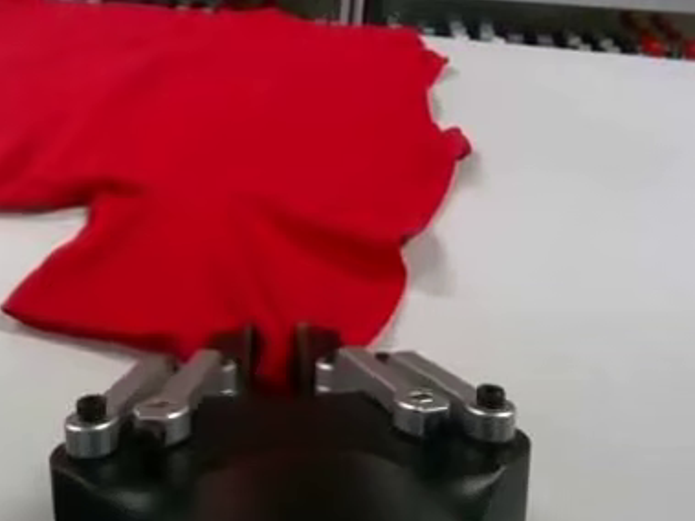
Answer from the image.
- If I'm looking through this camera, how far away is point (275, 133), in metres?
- around 0.416 m
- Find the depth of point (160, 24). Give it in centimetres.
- around 58.4 cm
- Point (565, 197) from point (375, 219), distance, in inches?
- around 5.1 in
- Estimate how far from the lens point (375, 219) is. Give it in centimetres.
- around 33.6 cm
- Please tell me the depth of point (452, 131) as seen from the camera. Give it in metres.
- around 0.432 m
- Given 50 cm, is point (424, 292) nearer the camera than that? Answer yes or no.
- yes
